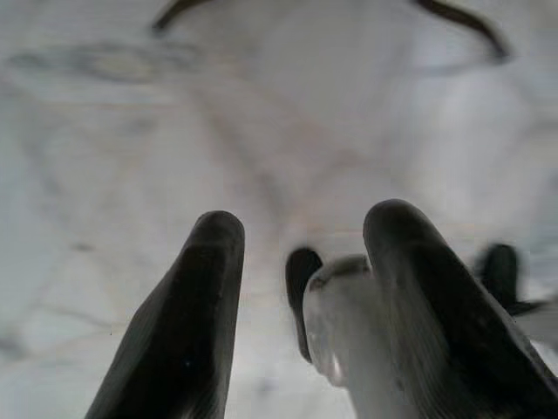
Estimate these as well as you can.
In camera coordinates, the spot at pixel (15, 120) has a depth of 0.692 m.
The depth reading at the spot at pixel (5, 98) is 0.695 m.
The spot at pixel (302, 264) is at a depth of 0.544 m.
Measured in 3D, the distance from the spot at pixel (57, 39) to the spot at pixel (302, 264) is 0.648 m.
